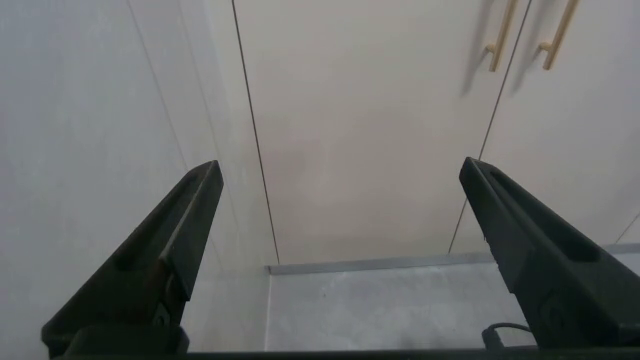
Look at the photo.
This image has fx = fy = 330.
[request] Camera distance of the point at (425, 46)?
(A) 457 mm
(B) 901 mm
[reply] A
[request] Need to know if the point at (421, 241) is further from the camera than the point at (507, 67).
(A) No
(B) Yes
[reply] B
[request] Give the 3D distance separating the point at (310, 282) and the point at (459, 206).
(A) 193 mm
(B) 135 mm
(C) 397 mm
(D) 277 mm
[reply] C
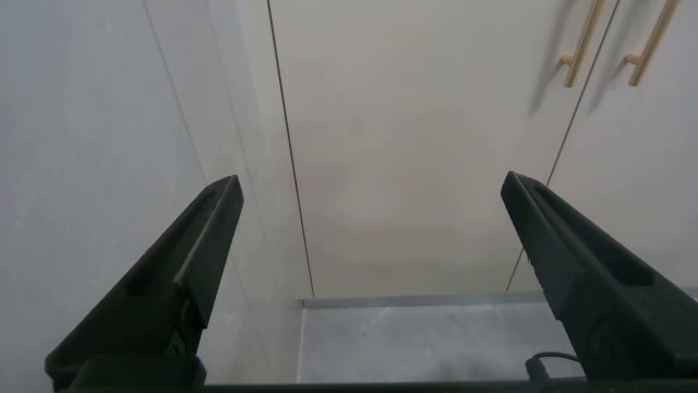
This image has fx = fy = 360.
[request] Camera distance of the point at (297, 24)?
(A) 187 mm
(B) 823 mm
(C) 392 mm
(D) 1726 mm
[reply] C
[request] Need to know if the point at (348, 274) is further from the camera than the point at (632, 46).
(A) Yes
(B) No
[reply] A
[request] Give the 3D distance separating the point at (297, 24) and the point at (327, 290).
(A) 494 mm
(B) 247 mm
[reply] A
